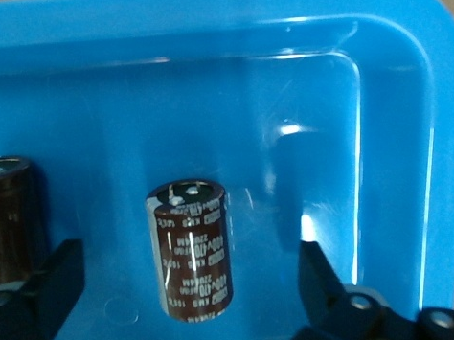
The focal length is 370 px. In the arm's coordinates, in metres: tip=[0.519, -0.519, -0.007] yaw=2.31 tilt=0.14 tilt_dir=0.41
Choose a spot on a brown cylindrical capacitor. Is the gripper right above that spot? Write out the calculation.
Brown cylindrical capacitor: at (190, 252)
Going straight down, the gripper lands at: (191, 261)
Error right in the image ≈ 0.003 m
Error up in the image ≈ 0.023 m
Image right, in the arm's axes = (cos(yaw), sin(yaw)) = (cos(2.31), sin(2.31)) = (-0.674, 0.739)
Image up, in the arm's axes = (-sin(yaw), cos(yaw)) = (-0.739, -0.674)
Move = error right × image right + error up × image up = 0.003 × (-0.674, 0.739) + 0.023 × (-0.739, -0.674) = (-0.019, -0.013) m
New position = tip + move = (0.519, -0.519) + (-0.019, -0.013) = (0.500, -0.532) m
Distance to move = √((-0.019)² + (-0.013)²) = 0.023 m
Lined up (within 0.02 m)? 0.023 ≥ 0.02, so no
